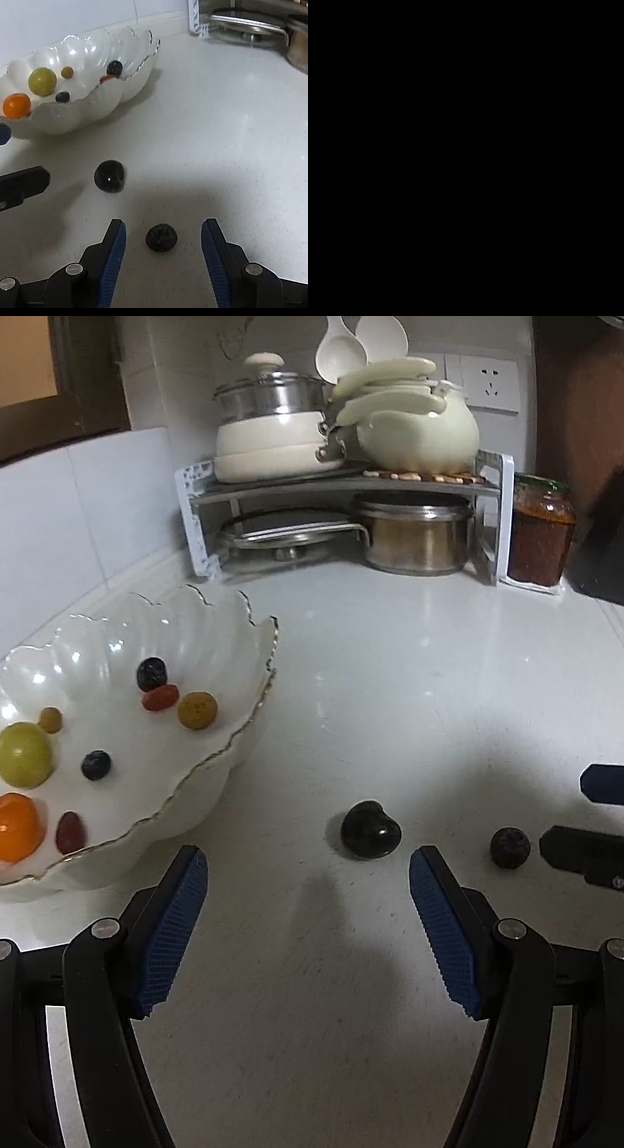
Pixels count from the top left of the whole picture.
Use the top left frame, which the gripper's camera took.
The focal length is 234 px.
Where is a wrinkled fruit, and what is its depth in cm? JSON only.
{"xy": [161, 237], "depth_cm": 15.9}
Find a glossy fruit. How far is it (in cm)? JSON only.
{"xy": [110, 176], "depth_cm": 19.4}
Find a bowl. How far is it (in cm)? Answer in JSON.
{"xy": [99, 98], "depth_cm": 22.1}
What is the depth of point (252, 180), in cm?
20.1
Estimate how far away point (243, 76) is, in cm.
34.1
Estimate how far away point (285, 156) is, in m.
0.218
